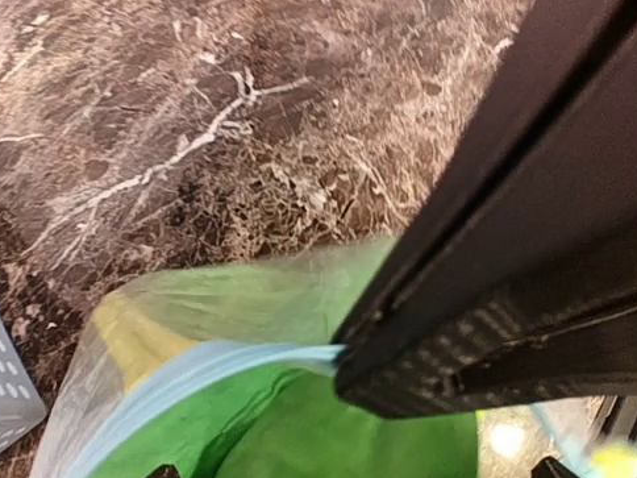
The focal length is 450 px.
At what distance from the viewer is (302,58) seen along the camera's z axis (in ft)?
1.045

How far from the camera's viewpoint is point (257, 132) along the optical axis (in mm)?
291

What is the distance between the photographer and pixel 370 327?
0.198 ft

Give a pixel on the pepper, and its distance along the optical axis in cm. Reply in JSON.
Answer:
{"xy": [346, 473], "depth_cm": 9.2}

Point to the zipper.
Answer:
(188,377)

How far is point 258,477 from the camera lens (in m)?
0.096

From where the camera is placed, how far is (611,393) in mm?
55

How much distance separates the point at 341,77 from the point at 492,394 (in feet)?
0.966

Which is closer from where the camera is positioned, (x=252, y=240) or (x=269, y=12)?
(x=252, y=240)

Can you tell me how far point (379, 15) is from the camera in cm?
34.8

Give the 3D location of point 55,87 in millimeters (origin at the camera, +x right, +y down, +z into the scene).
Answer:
(-194, -111, 282)

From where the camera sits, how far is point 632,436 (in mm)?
253

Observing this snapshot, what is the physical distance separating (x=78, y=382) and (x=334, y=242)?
17.1cm

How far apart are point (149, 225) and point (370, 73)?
193 millimetres

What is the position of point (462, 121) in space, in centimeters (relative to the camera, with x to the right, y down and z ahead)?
(10.8, -8.9, 32.1)

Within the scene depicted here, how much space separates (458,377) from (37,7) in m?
0.425

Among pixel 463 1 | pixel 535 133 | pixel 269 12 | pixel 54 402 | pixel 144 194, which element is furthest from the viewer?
pixel 463 1

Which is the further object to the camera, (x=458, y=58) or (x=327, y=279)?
(x=458, y=58)

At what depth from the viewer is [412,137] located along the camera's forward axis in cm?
30.8
